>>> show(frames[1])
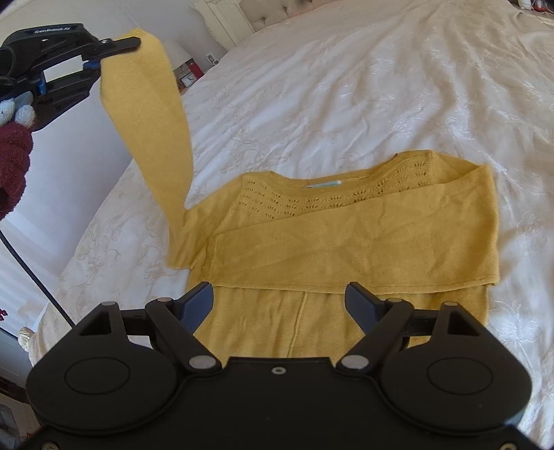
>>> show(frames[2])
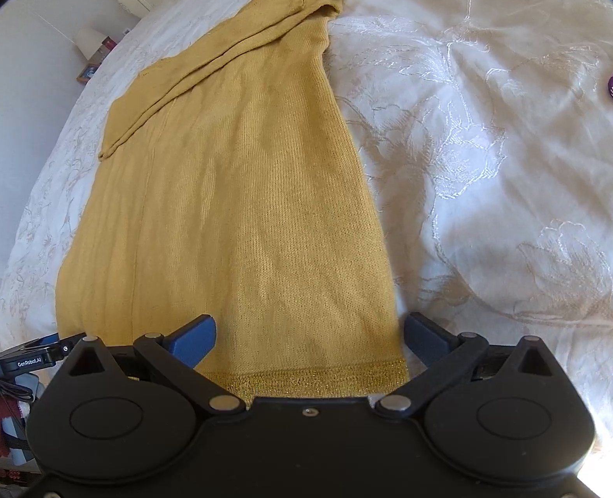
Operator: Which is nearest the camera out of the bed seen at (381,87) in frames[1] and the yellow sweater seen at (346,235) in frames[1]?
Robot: yellow sweater
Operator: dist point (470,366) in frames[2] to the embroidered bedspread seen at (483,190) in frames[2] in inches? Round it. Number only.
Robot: 3
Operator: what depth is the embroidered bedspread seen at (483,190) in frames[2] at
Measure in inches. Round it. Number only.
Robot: 4
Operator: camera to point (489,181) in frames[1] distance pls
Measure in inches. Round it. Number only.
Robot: 9
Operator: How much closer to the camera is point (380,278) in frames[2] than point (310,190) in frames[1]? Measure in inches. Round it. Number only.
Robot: 9
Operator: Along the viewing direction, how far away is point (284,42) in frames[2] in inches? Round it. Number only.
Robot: 8
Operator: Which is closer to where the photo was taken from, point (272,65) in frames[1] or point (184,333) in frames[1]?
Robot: point (184,333) in frames[1]
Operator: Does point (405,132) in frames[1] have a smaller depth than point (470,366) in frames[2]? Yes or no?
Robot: No
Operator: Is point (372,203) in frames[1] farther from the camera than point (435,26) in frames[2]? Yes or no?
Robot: Yes
